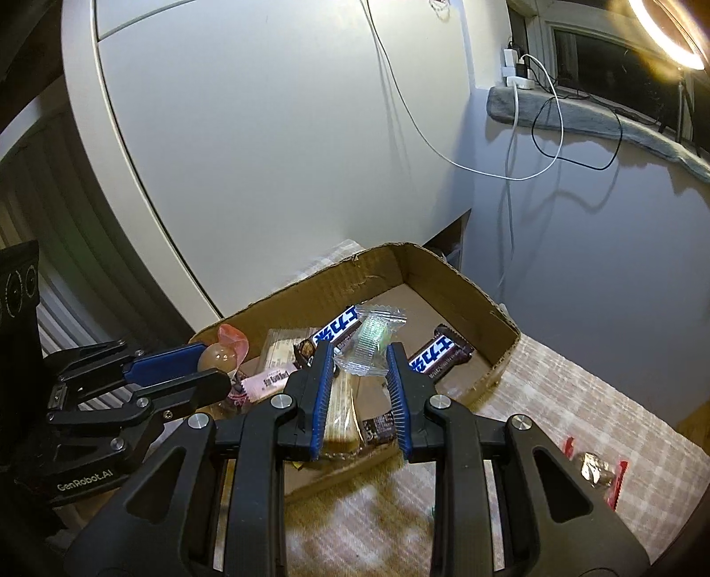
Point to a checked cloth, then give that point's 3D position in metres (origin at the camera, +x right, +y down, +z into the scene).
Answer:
[555, 400], at (0.178, 0.107, 0.180)

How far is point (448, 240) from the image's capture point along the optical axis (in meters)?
0.736

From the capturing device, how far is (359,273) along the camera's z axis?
0.289 metres

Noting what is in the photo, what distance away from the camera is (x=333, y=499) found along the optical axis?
0.161 meters

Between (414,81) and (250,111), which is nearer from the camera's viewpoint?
(250,111)

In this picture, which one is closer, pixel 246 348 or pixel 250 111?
pixel 246 348

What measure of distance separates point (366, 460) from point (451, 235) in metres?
0.691

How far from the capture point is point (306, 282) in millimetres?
266

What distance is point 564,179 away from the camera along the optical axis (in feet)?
1.375

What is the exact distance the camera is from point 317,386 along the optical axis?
0.088m

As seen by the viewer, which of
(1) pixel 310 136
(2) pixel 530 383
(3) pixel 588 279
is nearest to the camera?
(2) pixel 530 383

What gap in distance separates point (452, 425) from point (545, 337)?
0.809 meters

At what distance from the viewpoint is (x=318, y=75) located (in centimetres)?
27.0

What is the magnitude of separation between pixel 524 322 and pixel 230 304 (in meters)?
0.775

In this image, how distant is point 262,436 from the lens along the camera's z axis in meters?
0.062

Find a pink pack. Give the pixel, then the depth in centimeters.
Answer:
(266, 382), 18.6 centimeters

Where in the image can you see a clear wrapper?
(371,342)

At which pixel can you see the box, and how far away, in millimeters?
[311,293], 272 millimeters

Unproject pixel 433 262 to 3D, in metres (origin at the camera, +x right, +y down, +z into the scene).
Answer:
(0.074, -0.018, 0.258)

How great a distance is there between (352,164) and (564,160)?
1.425 ft

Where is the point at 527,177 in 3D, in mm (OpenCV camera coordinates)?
(373, -226, 484)
